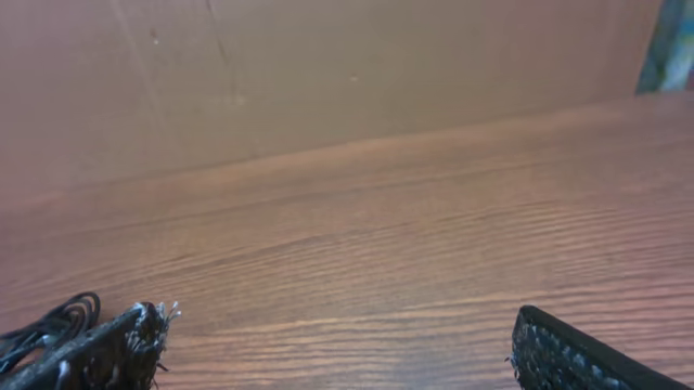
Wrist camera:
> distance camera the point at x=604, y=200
37.7 cm.
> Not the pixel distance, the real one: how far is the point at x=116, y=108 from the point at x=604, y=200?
72.4 cm.
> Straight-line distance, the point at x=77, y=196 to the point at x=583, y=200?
79.5 cm.
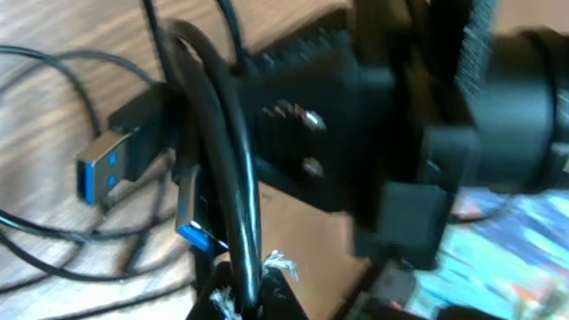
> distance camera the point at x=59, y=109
28.0 cm.
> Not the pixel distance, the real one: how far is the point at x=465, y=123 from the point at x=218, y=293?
7.6 cm.
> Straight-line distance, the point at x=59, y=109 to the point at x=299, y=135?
20.3 cm.
